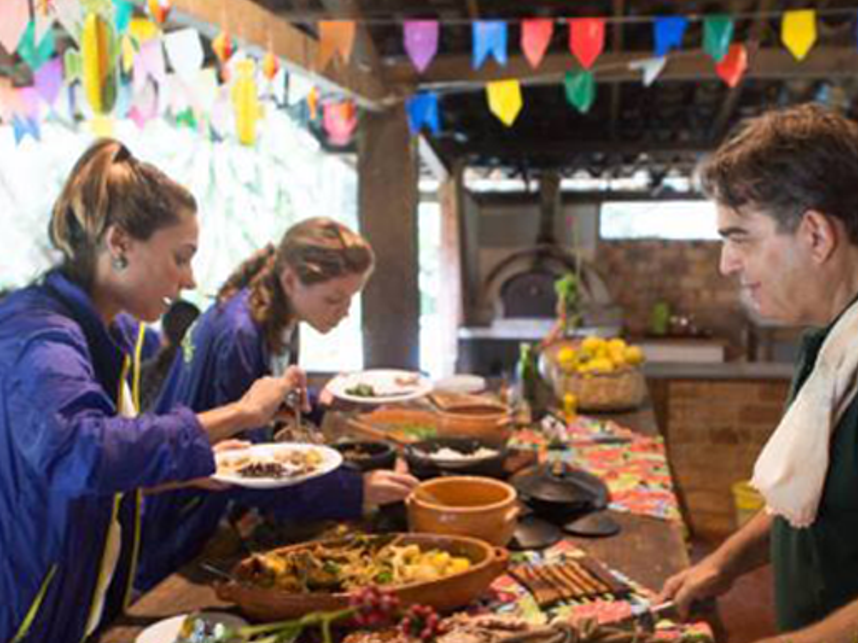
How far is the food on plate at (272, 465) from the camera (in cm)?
174.9
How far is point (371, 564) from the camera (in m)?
1.37
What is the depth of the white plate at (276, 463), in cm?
179.5
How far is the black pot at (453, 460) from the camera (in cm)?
199.7
